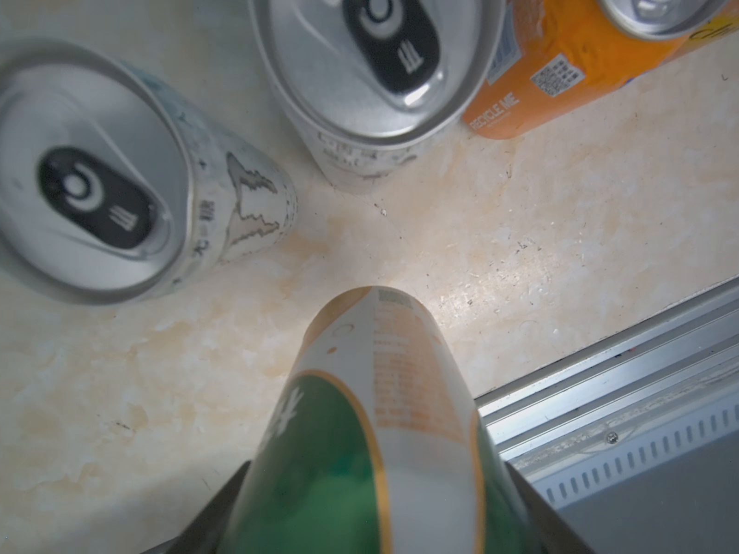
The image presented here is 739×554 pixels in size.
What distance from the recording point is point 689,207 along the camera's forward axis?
9.17 inches

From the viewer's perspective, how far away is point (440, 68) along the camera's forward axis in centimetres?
7.3

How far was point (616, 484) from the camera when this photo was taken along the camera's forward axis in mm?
275

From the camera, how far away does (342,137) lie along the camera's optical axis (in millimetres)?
74

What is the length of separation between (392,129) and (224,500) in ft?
0.30

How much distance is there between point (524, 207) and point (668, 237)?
11.6 cm

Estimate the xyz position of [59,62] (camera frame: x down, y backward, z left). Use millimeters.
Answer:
(-42, -66, 64)

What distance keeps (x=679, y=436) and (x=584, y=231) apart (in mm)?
204

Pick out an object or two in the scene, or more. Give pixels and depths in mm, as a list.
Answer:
- slim silver cans (71, 177): 70 mm

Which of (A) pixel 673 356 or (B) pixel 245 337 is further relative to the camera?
(A) pixel 673 356

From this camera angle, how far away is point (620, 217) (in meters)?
0.23

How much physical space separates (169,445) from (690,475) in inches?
17.93

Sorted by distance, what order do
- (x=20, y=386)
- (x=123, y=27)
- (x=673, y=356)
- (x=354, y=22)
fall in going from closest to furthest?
(x=354, y=22) → (x=123, y=27) → (x=20, y=386) → (x=673, y=356)

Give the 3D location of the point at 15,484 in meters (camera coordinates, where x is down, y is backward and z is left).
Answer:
(0.152, -0.233, 0.279)

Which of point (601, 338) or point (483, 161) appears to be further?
point (601, 338)

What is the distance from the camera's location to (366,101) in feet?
0.24

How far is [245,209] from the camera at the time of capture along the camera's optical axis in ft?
0.33

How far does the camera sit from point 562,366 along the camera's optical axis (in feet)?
0.82
